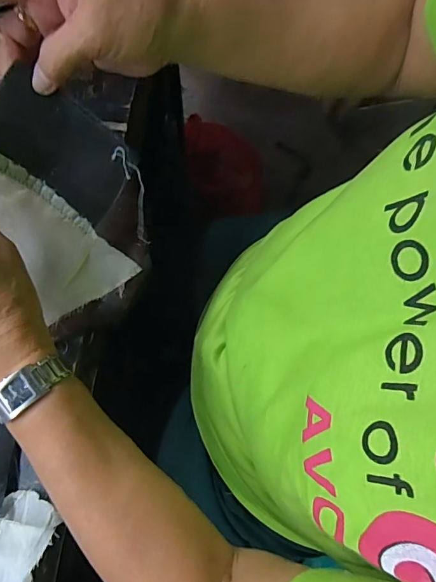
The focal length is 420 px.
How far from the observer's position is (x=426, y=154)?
0.778 feet

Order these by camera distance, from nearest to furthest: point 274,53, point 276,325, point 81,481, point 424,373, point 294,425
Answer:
1. point 424,373
2. point 81,481
3. point 294,425
4. point 276,325
5. point 274,53

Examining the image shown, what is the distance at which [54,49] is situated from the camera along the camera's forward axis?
0.268 meters

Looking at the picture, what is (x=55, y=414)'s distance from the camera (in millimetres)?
238

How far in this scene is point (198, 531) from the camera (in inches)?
9.96

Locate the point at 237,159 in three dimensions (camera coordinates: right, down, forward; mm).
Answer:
(39, -304, 1058)

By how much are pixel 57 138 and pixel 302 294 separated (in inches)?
8.07

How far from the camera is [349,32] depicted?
0.337 m

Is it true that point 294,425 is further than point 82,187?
No

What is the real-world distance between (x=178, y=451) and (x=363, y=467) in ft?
0.874

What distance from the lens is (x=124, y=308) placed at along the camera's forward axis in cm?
36.0

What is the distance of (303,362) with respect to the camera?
269mm

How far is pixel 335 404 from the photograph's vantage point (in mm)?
232

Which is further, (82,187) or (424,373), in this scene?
(82,187)

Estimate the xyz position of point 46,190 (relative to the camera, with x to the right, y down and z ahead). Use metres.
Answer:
(-0.133, -0.076, 0.319)

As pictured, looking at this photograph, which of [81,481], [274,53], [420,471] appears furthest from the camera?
[274,53]

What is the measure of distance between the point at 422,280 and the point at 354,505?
0.389 ft

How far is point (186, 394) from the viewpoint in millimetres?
466

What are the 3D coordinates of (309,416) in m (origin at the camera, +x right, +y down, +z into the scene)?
(0.052, 0.074, 0.243)

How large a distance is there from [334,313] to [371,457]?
0.284ft

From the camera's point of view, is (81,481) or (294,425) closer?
(81,481)

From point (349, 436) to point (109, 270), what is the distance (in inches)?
9.20

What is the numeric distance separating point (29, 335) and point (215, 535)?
179 millimetres
